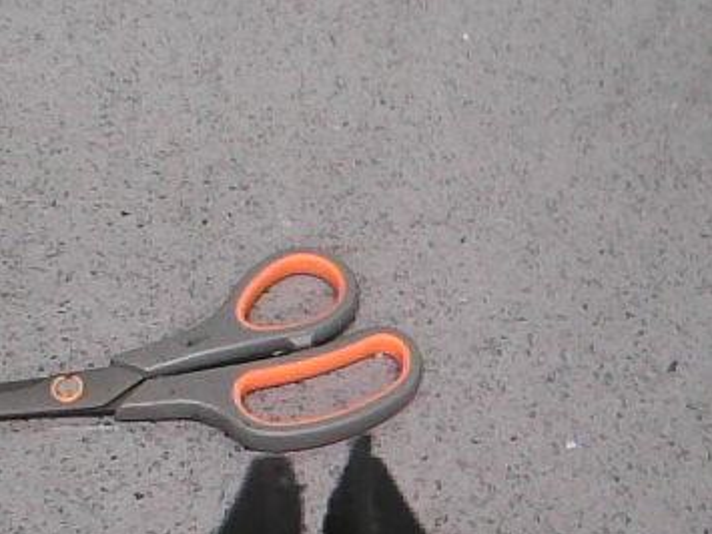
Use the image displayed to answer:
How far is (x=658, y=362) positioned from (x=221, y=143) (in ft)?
0.641

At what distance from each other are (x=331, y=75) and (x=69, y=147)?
0.403 feet

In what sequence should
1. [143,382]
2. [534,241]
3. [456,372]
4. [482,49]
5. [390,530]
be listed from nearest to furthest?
[390,530] → [143,382] → [456,372] → [534,241] → [482,49]

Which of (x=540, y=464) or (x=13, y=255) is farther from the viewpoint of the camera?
(x=13, y=255)

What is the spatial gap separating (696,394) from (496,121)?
5.84 inches

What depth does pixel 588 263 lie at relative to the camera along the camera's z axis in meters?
0.398

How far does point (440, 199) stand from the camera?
0.411 meters

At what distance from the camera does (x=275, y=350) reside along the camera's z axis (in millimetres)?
350

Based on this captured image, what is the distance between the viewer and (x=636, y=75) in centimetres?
47.4

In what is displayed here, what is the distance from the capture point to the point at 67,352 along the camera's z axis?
0.348 m

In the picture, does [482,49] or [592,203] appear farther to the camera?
[482,49]

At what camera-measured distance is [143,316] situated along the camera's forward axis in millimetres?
361

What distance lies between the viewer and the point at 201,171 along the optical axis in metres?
0.406

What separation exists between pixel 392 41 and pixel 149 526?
0.259 meters

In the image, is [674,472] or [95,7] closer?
[674,472]

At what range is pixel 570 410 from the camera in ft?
1.170

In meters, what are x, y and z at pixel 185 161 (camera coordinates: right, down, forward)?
(-0.071, -0.044, 0.408)

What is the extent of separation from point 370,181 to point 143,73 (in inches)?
4.54

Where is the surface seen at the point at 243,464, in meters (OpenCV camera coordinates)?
(-0.038, 0.066, 0.331)

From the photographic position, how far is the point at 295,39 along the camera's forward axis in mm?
462

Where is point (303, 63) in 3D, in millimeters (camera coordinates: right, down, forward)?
(-24, -94, 453)

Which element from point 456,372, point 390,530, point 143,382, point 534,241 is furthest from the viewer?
point 534,241

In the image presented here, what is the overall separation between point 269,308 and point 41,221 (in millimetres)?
97
